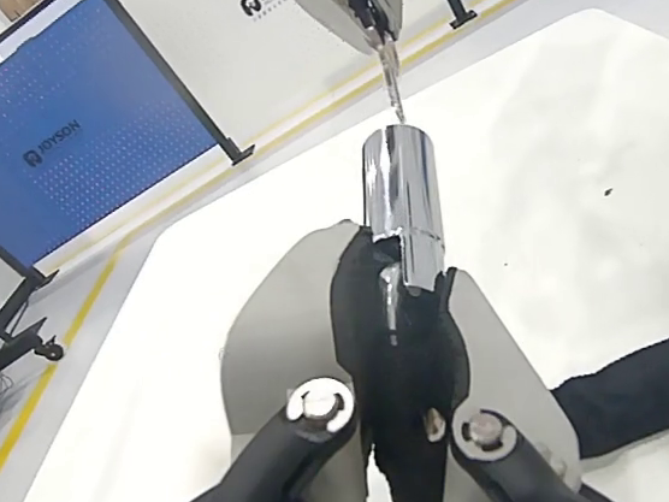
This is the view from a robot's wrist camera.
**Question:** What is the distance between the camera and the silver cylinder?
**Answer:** 13 centimetres

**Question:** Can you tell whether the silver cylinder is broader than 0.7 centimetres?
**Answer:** yep

